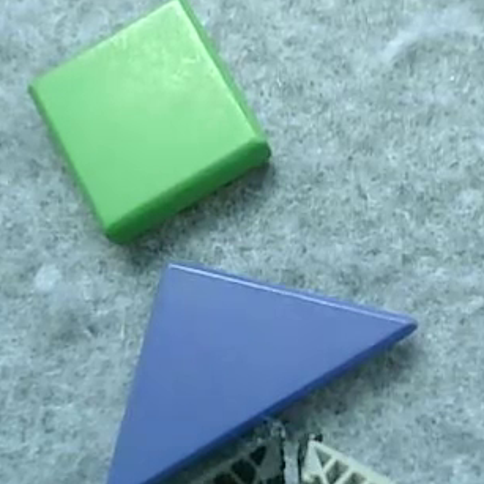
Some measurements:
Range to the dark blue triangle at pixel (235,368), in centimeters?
~12.7 cm
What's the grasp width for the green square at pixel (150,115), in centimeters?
~3.5 cm
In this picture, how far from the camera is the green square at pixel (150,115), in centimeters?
~13.4 cm
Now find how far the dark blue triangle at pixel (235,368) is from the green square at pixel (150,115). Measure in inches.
~2.0 in
